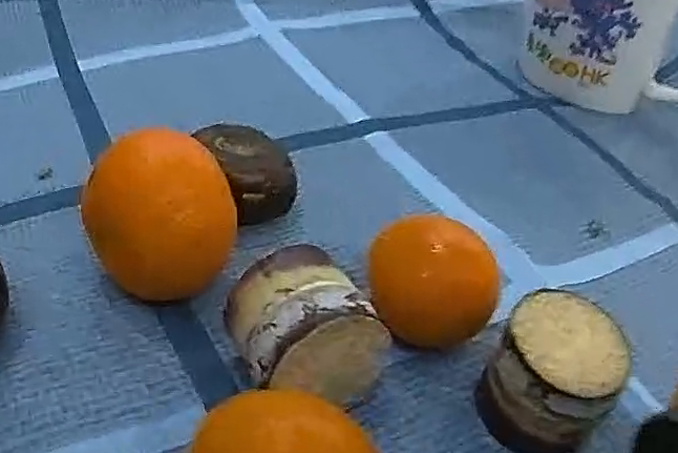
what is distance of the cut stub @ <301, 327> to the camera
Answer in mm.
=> Depth: 141 millimetres.
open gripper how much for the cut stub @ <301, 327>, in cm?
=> roughly 4.2 centimetres
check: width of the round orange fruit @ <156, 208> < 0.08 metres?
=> yes
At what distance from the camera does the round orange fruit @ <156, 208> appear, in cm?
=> I'd estimate 16.0 centimetres.
